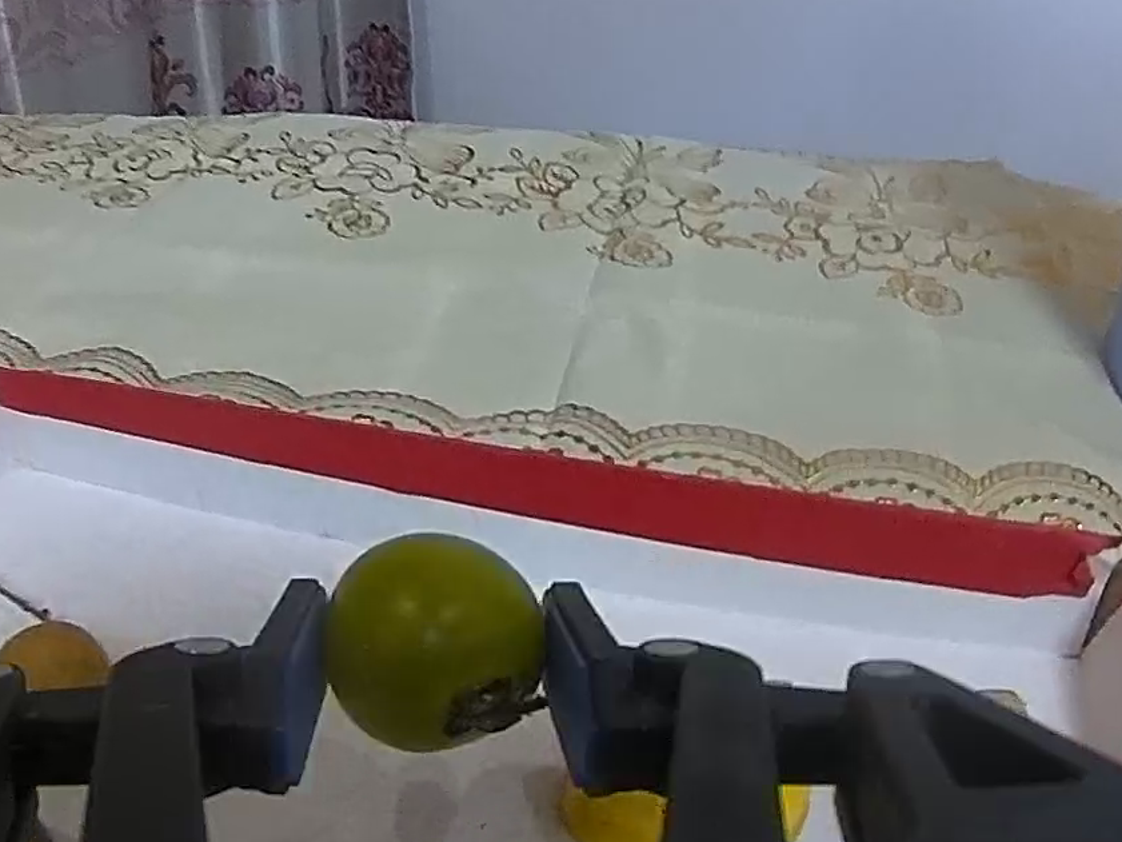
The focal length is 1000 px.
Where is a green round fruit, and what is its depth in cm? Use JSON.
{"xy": [436, 631], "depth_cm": 12.2}
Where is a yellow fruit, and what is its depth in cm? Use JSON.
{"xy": [622, 823], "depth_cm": 16.9}
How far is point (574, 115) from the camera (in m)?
1.164
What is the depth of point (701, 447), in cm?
28.4
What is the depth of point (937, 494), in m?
0.260
